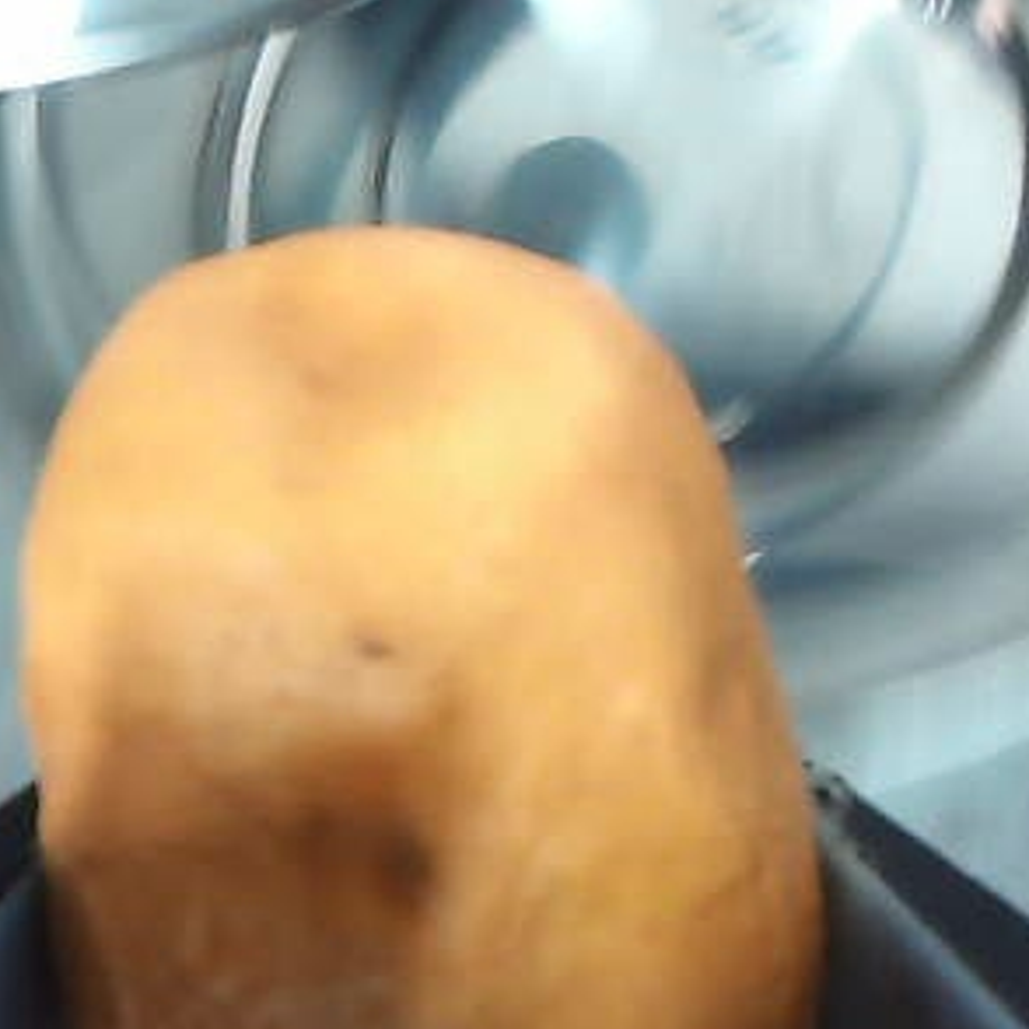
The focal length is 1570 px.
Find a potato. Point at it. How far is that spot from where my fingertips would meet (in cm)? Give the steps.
Where the fingertips would meet: pixel (463, 799), depth: about 13.4 cm
Potato: pixel (425, 813), depth: about 8.8 cm
Forward = object depth - fingertip depth = 8.8 - 13.4 = -4.6 cm
Right of the fingertips: about -0.2 cm
Down from the fingertips: about -0.8 cm
Distance = sqrt(forward^2 + right^2 + down^2) = sqrt((-4.6)^2 + (-0.2)^2 + (-0.8)^2) = 4.7 cm
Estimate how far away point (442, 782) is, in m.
0.089
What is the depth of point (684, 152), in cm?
33.8
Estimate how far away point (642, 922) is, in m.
0.093
